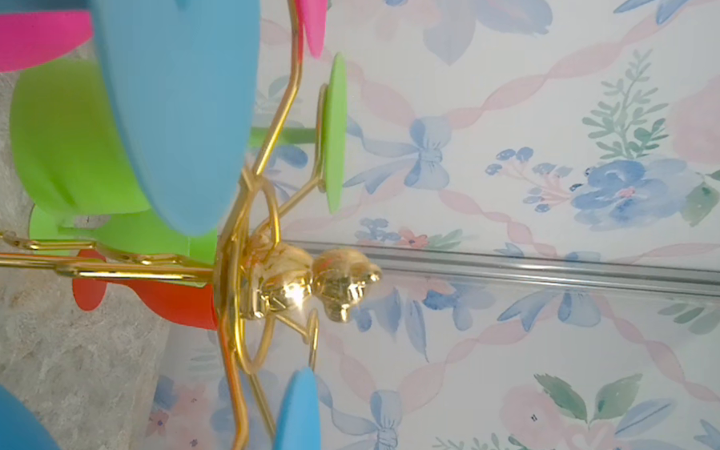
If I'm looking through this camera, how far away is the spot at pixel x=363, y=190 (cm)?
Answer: about 84.6 cm
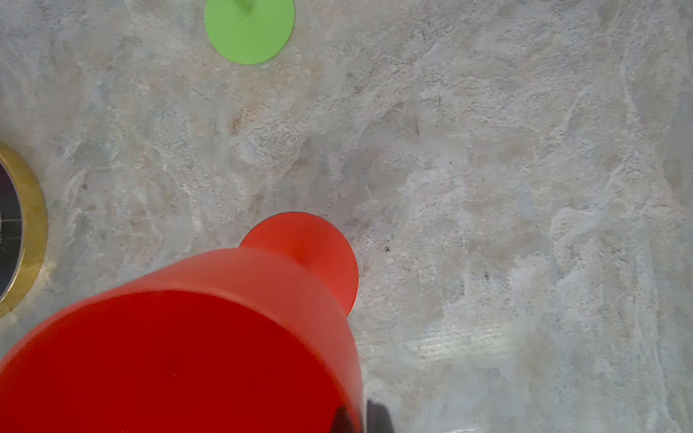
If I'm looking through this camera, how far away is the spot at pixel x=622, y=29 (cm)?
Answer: about 30.5 cm
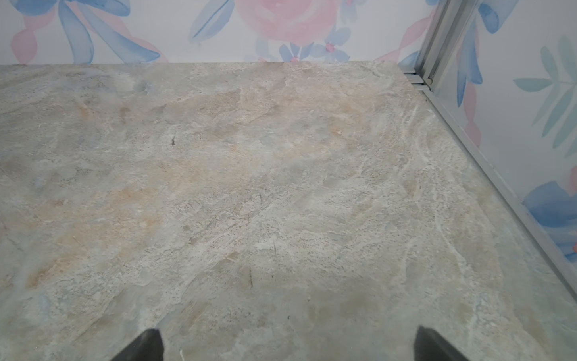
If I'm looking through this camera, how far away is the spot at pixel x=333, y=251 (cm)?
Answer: about 20.8 cm
